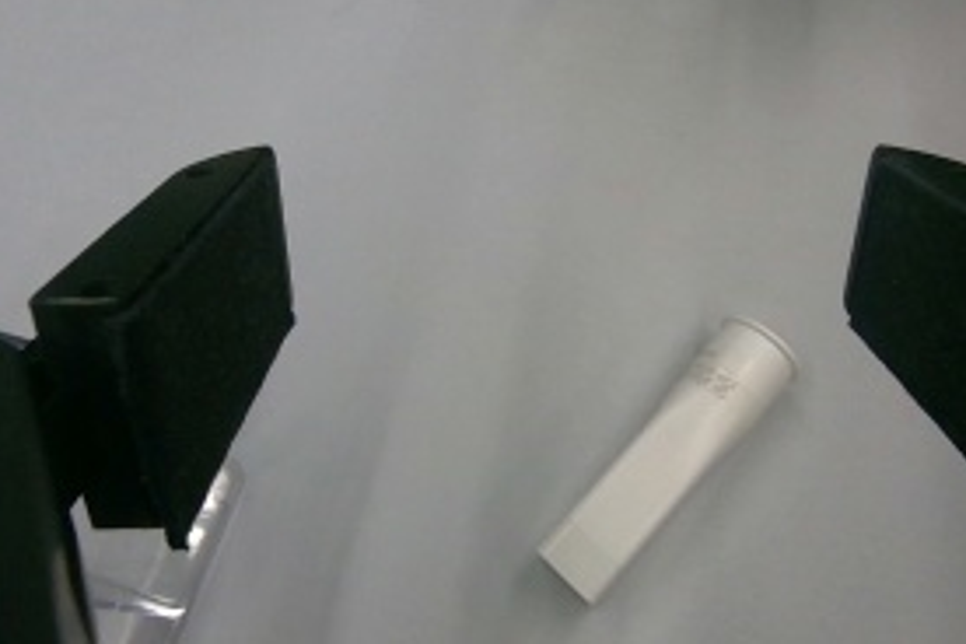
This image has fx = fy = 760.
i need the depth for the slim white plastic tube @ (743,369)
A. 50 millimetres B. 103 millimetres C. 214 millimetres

C. 214 millimetres

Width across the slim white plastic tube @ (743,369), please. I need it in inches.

0.7 inches

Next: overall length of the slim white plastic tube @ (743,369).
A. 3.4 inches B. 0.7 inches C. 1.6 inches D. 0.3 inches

A. 3.4 inches

